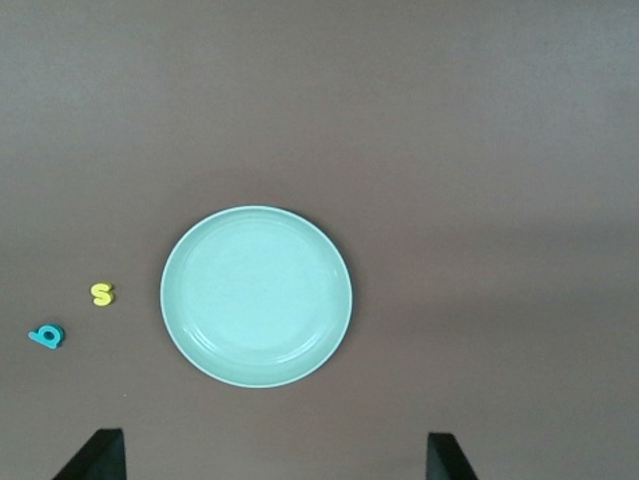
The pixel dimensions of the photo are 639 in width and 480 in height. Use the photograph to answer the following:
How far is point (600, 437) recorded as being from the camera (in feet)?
1.97

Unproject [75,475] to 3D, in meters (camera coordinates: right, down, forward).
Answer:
(-0.058, 0.056, 0.120)

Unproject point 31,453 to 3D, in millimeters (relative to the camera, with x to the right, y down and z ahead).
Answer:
(-337, 250, 589)

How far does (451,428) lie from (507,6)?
1.492 ft

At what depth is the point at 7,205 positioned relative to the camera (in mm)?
529

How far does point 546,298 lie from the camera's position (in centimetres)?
56.4

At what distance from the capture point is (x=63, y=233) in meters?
0.54

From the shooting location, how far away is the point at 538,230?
549 mm

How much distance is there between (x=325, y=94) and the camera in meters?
0.52

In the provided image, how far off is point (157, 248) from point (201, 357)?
127mm

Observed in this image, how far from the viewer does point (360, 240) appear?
1.792 feet

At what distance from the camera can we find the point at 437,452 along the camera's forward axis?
0.436ft

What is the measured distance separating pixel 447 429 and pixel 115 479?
52.1cm

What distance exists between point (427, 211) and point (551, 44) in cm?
20.1

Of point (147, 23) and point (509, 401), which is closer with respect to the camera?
point (147, 23)

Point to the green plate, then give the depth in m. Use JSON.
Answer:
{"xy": [257, 296], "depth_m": 0.553}

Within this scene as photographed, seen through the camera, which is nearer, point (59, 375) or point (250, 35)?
point (250, 35)

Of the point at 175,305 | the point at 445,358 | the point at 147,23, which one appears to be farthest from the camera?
the point at 445,358
